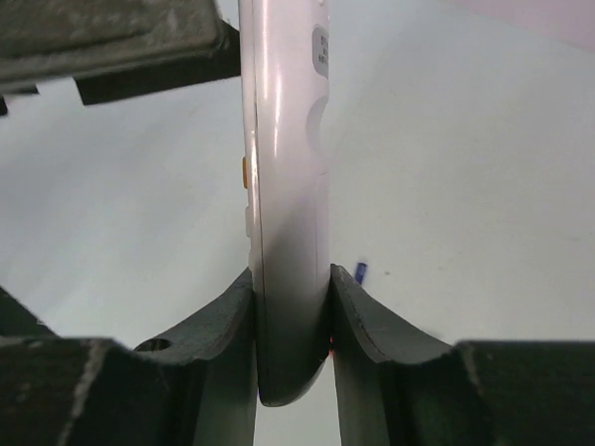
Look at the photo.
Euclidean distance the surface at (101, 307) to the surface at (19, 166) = 24.1 cm
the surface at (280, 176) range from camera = 10.3 cm
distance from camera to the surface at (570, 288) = 39.5 cm
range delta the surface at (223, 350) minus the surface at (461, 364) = 3.8 cm
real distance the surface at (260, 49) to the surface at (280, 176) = 3.2 cm
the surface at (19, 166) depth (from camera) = 50.5 cm
